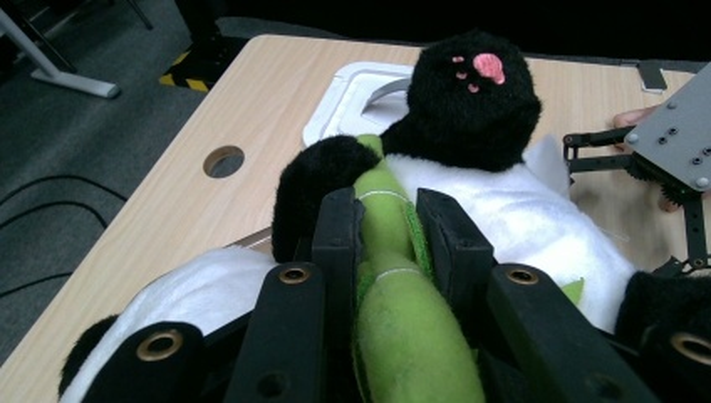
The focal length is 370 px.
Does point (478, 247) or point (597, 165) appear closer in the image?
point (478, 247)

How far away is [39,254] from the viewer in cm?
116.2

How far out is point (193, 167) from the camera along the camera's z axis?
0.43 m

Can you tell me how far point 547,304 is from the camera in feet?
0.21

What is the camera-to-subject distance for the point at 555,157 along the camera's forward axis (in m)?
0.33

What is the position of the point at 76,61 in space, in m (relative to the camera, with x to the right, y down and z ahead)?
(-1.385, -0.697, 1.791)

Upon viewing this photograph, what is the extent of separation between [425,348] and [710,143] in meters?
0.26

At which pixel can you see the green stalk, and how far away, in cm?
(394, 277), 8.1 cm

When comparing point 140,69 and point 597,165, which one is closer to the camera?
point 597,165

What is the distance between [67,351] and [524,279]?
0.40 m

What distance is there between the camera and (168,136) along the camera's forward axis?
141.4cm

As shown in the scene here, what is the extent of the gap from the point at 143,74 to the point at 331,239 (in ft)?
6.41

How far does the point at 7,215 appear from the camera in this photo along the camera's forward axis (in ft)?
4.16

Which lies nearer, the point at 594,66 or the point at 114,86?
the point at 594,66

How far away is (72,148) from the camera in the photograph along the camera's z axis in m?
1.43

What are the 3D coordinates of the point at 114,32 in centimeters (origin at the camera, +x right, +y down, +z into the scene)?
(-127.1, -89.3, 190.6)

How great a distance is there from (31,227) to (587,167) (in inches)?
62.77

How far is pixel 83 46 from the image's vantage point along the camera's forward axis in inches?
73.52
